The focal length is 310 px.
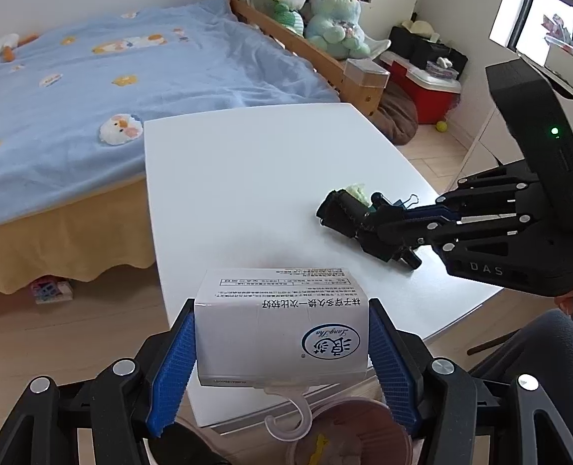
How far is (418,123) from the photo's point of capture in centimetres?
153.6

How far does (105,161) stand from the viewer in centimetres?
43.6

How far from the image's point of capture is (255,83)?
652mm

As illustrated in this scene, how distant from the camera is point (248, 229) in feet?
0.96

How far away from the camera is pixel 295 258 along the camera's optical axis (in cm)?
27.9

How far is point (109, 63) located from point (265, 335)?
3.188 feet

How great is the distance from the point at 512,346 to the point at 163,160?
0.51 metres

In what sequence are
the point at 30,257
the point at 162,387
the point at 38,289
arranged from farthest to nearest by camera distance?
the point at 38,289
the point at 30,257
the point at 162,387

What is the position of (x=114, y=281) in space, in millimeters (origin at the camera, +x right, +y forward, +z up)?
(-462, 734, -132)

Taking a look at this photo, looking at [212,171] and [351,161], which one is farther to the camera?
[351,161]

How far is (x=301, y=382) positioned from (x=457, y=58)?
72.04 inches

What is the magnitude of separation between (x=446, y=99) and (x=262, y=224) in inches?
64.65

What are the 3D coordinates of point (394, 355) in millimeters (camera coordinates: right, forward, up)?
(32, 83, -37)

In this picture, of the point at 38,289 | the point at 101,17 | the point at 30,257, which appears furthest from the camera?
the point at 101,17

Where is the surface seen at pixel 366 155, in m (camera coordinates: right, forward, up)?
(0.108, 0.403, 0.105)

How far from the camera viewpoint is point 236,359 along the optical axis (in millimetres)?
105

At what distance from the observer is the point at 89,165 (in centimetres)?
42.7

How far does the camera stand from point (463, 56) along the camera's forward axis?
1292 millimetres

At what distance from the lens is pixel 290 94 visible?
1.781 ft

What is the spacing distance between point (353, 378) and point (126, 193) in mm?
484

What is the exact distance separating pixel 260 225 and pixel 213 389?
160 millimetres

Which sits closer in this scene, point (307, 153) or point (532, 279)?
point (532, 279)

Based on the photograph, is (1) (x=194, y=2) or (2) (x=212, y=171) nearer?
(2) (x=212, y=171)
